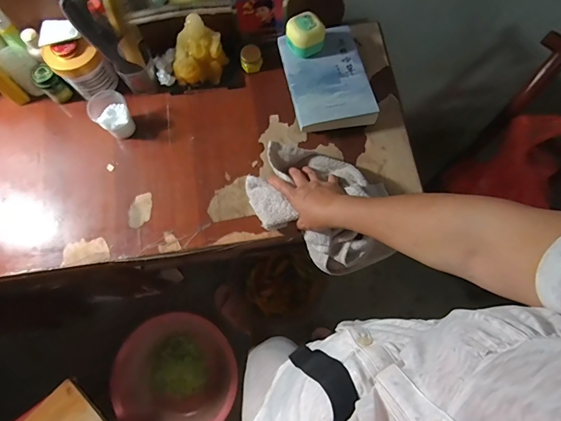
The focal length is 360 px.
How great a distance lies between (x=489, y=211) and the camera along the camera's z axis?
321mm

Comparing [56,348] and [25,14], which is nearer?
[25,14]

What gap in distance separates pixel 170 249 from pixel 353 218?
1.050 ft

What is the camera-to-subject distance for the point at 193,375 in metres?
1.166

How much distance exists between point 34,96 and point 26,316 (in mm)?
715

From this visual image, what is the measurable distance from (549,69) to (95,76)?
954 millimetres

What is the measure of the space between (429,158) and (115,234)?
113.0 centimetres

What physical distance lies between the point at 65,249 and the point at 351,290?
885mm

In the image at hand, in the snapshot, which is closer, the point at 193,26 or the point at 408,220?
the point at 408,220

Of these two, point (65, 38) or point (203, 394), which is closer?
point (65, 38)

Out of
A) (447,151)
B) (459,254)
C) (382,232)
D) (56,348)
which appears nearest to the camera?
(459,254)

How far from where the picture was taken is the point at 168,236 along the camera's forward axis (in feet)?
2.046

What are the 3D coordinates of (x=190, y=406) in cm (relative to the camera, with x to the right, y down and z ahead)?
(-27.8, 60.7, 112.8)

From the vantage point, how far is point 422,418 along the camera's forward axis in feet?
0.754

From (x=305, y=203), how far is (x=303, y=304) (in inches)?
29.78

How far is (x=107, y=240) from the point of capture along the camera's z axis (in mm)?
619

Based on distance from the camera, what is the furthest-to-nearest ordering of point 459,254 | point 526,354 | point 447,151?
point 447,151 > point 459,254 > point 526,354

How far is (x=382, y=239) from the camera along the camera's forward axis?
44.9 centimetres

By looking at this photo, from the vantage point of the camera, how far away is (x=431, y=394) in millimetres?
236

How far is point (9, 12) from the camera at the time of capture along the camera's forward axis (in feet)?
1.925

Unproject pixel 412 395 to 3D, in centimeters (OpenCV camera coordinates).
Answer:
(9.2, 12.9, 25.4)

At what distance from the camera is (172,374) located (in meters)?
1.154

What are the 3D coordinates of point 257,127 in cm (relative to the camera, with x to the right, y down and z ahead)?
(-4.4, -15.6, 68.3)
